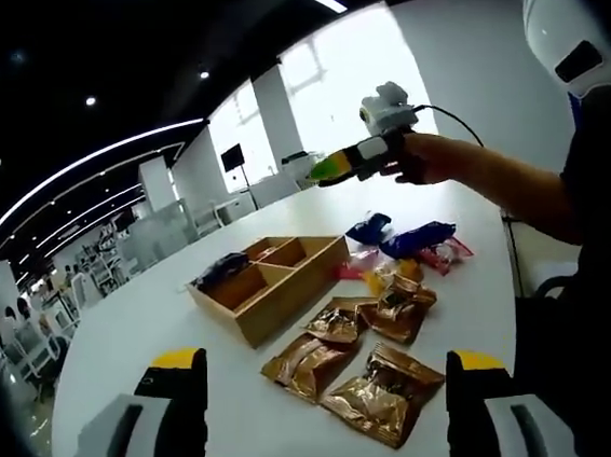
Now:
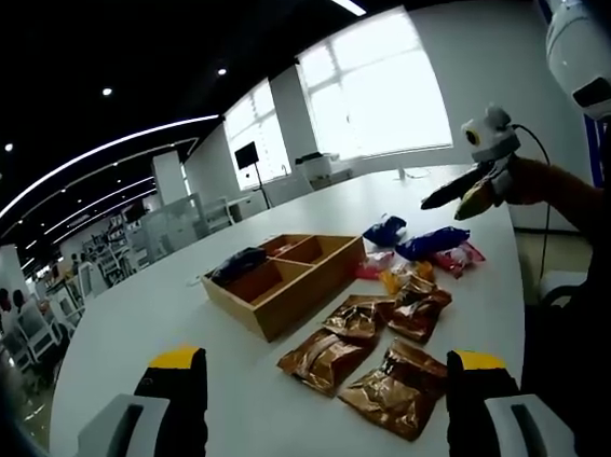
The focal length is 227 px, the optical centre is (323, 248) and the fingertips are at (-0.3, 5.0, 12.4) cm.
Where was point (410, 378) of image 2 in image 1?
[393, 384]
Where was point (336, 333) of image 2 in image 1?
[318, 338]
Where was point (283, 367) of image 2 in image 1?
[266, 374]
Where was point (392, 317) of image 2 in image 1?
[375, 319]
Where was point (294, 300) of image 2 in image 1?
[277, 304]
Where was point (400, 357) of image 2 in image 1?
[383, 362]
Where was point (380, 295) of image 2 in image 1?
[364, 297]
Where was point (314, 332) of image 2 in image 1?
[297, 337]
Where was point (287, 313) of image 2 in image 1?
[271, 318]
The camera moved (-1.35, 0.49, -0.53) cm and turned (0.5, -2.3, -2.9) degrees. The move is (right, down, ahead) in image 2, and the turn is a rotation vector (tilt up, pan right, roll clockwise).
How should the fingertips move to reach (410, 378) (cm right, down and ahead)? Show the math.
Match in image 1: (393, 384)
Lens distortion: too large to triangulate
Depth by eye: about 13.7 cm
Right of the camera: about 6.4 cm
Down from the camera: about 9.6 cm
Offset = (right, down, depth) - fingertips = (6.4, 9.6, 13.7) - (-0.3, 5.0, 12.4) = (6.7, 4.6, 1.3) cm
Is that point where the fingertips would close? no
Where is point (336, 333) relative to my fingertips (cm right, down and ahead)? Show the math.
Match in image 1: (318, 338)
Lens distortion: small
With the camera's turn undone = (318, 338) rotated by (-0.5, 2.3, 2.9) degrees = (322, 340)
Shift in x = 322 - 336 = -14 px
Pixels from centre = 322 - 323 = -1 px
Depth = (focal length * move right - pixels from centre * move ahead) / shift = (227 * (-1.35) - (-1) * (-0.53)) / (-14) = (-306.45 - 0.53) / (-14) = -306.98 / (-14) = 21.9 cm
Right of the camera: about 1.3 cm
Down from the camera: about 8.7 cm
Offset = (right, down, depth) - fingertips = (1.3, 8.7, 21.9) - (-0.3, 5.0, 12.4) = (1.6, 3.7, 9.5) cm
Is that point where the fingertips would close? no
